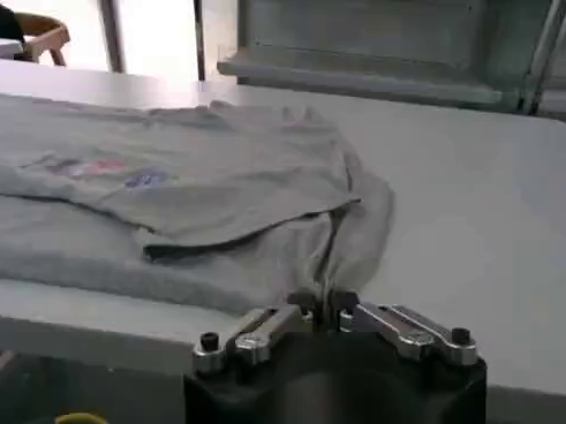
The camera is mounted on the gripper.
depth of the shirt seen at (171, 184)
13 in.

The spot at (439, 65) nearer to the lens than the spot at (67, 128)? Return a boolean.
False

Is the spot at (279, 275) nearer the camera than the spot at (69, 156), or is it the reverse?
The spot at (279, 275).

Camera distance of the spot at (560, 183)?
16 in.

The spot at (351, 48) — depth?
59 in.

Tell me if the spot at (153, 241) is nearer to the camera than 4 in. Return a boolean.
False

